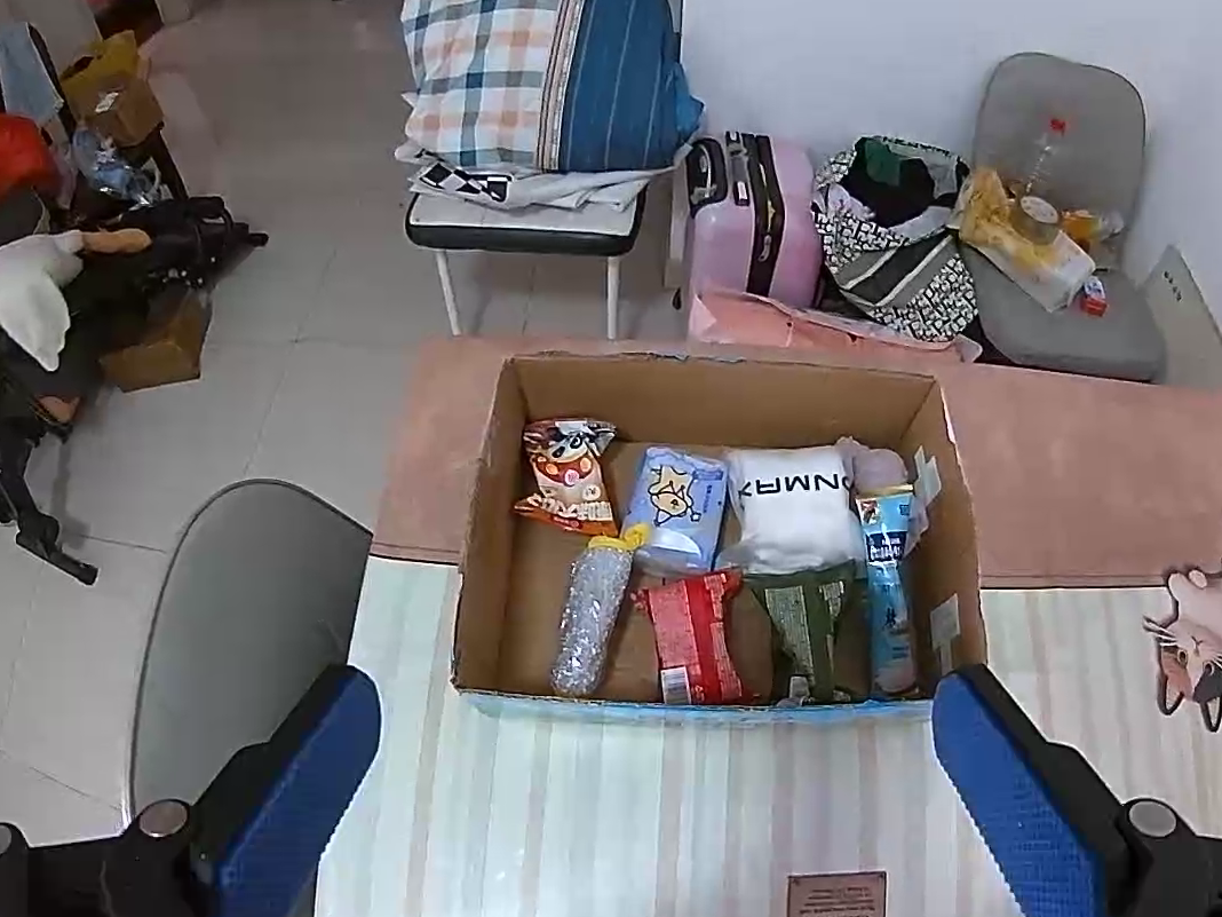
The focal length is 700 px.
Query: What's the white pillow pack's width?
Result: Roughly 8.6 centimeters.
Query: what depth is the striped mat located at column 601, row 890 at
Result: Roughly 41.8 centimeters.
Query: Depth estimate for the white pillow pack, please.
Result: Roughly 49.6 centimeters.
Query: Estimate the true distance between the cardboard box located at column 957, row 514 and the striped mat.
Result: Roughly 35.9 centimeters.
